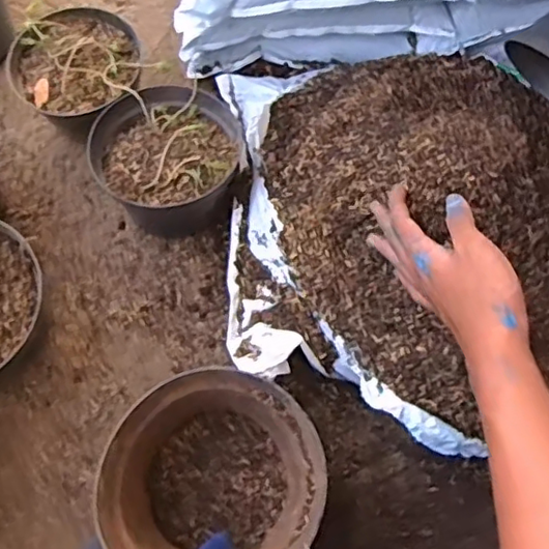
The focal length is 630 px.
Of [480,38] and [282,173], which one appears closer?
[282,173]

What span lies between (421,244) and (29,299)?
14.29 inches

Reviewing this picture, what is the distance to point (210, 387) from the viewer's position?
1.953 feet

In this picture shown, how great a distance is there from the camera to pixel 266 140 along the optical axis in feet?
2.19

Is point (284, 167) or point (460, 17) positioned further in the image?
point (460, 17)

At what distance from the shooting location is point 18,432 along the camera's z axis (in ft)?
2.18

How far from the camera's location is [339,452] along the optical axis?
26.22 inches

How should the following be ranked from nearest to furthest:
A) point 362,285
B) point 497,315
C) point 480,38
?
point 497,315 < point 362,285 < point 480,38

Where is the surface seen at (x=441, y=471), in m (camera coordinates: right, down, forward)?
(0.169, 0.192, 0.667)

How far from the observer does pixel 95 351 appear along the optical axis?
69.0 cm

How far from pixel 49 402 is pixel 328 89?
0.44m

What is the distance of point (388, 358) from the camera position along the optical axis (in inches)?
22.87

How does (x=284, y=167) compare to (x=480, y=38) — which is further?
(x=480, y=38)

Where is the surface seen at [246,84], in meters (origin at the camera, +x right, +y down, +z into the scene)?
(-0.035, -0.234, 0.747)

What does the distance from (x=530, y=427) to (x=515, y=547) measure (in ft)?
0.23

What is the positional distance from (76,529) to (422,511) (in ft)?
1.07

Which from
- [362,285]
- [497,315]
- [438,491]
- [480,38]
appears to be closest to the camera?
[497,315]

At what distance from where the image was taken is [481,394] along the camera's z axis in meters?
0.43

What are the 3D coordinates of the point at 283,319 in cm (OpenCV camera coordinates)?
(1.0, 4.2, 65.0)

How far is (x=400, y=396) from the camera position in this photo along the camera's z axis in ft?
1.94

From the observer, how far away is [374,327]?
1.939 feet

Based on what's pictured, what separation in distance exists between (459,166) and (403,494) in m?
0.33

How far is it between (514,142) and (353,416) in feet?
1.05
